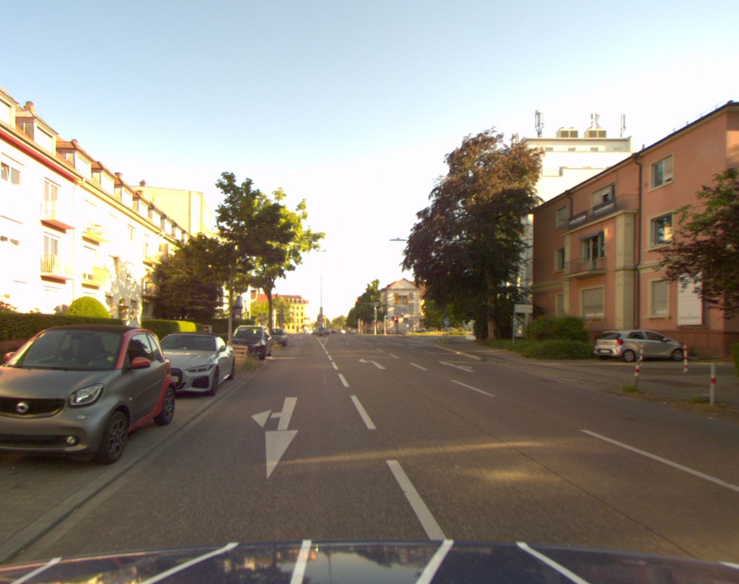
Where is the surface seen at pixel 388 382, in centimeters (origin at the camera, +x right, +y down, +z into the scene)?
(47, 269, 1229)

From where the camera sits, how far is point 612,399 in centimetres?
1122

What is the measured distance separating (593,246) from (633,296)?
184 inches

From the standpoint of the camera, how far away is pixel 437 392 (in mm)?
10827

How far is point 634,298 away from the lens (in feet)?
87.0

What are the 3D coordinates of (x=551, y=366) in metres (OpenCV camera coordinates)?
(8.02, 3.48, 20.17)

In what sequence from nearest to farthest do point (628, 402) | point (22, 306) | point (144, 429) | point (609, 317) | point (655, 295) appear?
point (144, 429), point (628, 402), point (22, 306), point (655, 295), point (609, 317)

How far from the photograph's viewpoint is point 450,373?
15.7 m

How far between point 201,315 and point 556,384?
33.6m

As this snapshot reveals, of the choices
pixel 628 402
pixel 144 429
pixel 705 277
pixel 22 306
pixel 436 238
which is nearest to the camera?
pixel 144 429

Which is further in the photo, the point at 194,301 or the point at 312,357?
the point at 194,301

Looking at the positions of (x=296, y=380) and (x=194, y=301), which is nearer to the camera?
(x=296, y=380)

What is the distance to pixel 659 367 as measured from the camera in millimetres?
19915

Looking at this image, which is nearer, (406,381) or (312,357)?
(406,381)

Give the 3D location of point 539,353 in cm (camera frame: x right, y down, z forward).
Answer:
(848, 326, 2284)

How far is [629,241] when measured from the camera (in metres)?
26.8

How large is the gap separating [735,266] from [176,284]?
1386 inches

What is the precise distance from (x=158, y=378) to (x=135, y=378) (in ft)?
3.28

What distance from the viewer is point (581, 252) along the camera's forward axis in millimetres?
30674

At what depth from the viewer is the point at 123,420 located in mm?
4441

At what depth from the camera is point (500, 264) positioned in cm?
3246

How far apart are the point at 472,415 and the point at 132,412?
19.1ft

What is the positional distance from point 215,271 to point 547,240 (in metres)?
28.5
